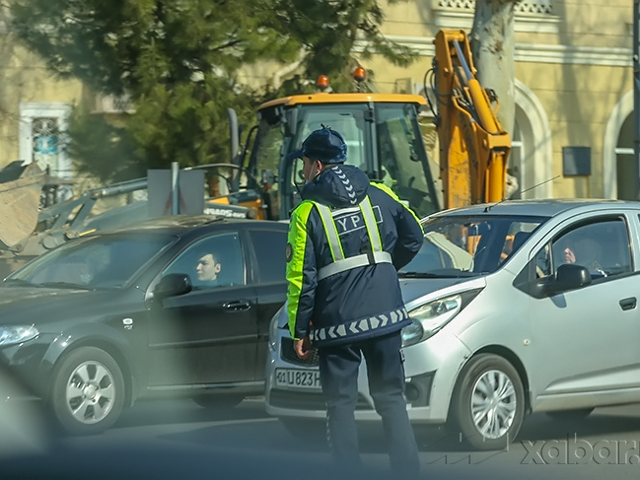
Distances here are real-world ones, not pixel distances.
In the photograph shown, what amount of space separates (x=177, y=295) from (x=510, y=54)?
1799cm

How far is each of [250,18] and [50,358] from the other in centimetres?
2039

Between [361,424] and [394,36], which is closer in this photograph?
[361,424]

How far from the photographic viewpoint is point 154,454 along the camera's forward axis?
16.0 meters

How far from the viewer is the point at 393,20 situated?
1932 inches

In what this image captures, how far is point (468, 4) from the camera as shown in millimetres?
51316

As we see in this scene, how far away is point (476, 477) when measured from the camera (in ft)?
46.1

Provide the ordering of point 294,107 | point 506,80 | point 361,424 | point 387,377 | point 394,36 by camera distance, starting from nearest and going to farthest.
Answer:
point 387,377 → point 361,424 → point 294,107 → point 506,80 → point 394,36

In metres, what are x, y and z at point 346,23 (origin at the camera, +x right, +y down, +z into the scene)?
(0.41, -3.32, 40.06)

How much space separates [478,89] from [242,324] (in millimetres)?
11683

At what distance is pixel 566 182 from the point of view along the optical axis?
54.3 meters

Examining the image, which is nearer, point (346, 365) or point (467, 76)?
point (346, 365)

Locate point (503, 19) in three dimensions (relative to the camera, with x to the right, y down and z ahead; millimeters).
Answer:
(2527, -3043, 36035)

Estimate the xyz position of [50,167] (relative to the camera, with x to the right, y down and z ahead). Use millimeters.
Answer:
(-4465, -1210, 43369)

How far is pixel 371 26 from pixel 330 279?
29.7 m

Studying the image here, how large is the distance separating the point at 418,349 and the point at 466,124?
15.8m

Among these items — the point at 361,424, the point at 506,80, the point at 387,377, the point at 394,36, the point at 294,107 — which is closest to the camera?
the point at 387,377

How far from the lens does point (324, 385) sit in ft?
41.1

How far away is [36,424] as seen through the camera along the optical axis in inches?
683

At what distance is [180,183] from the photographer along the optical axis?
2712cm

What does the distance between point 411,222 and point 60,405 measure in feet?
17.0

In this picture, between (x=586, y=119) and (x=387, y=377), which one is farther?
(x=586, y=119)

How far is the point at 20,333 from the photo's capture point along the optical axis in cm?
1731
